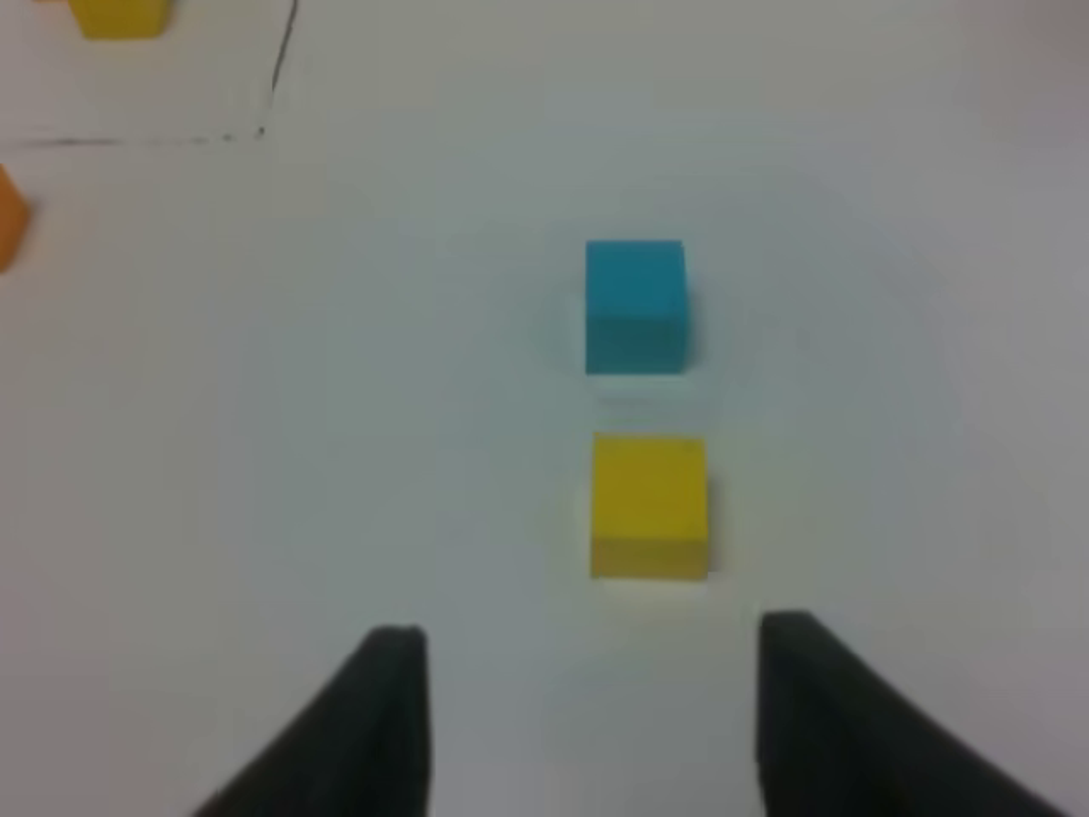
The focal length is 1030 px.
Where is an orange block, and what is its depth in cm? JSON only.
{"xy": [12, 208], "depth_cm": 46.4}
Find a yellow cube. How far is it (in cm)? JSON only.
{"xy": [649, 528], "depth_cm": 34.5}
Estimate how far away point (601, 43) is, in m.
0.535
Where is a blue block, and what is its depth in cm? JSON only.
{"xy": [637, 290], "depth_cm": 39.8}
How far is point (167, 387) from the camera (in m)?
0.417
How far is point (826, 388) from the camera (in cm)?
40.8
